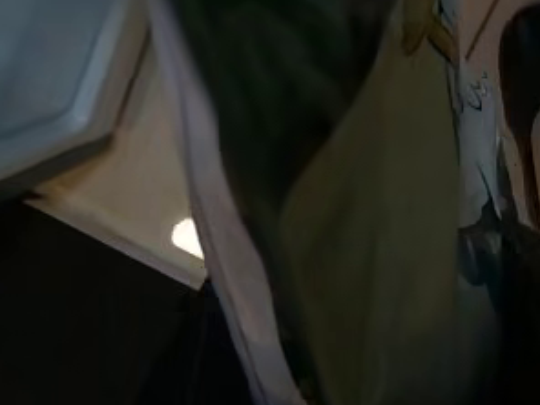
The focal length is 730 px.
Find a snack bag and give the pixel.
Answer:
[300,93]

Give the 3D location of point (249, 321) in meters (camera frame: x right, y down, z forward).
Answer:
(-0.002, 0.010, 0.064)

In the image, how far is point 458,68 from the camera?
0.091m

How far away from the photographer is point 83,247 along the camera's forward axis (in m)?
0.708

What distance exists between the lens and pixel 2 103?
1.605 feet

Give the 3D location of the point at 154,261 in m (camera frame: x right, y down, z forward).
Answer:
(-0.104, 0.054, 0.687)

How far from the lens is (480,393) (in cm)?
7.9

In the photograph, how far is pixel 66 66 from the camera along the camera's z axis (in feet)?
1.770

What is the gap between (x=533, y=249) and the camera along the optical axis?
0.086m

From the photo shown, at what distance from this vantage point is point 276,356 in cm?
6.5

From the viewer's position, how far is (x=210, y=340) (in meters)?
0.075
